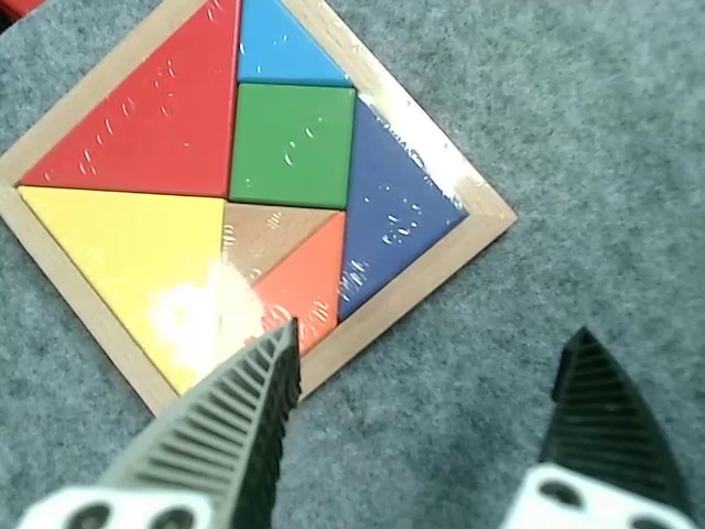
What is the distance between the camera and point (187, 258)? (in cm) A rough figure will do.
Maybe 19 cm.
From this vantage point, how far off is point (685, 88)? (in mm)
Close to 174 mm.
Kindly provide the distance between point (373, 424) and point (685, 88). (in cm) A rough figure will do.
About 16 cm.
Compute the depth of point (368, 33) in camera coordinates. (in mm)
Estimated at 187 mm.
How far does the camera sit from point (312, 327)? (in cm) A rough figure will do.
It's 19 cm away.
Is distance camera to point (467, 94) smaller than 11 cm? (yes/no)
no
